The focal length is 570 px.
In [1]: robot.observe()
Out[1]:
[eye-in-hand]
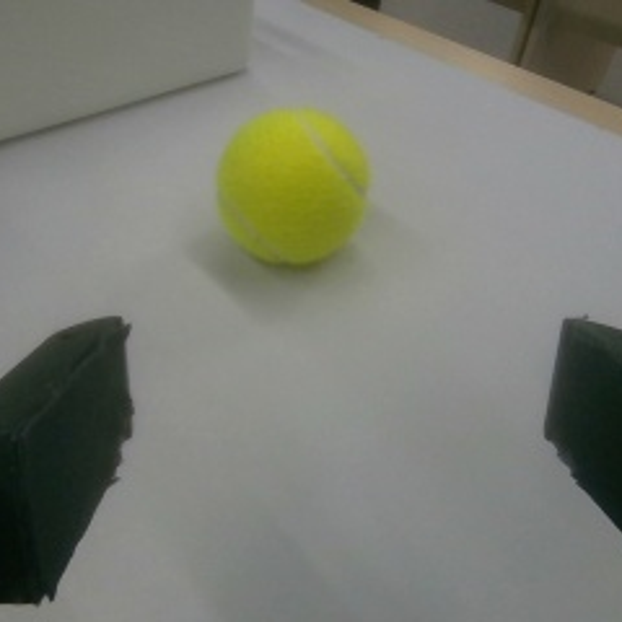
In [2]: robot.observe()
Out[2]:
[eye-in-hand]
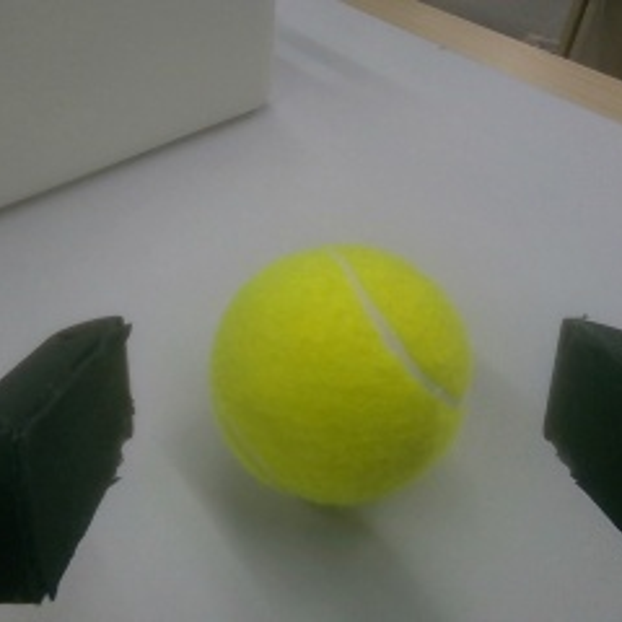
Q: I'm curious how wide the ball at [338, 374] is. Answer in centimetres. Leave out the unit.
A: 6.0
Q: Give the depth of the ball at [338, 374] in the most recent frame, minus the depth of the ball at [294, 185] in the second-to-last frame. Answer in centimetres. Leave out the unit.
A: -9.9
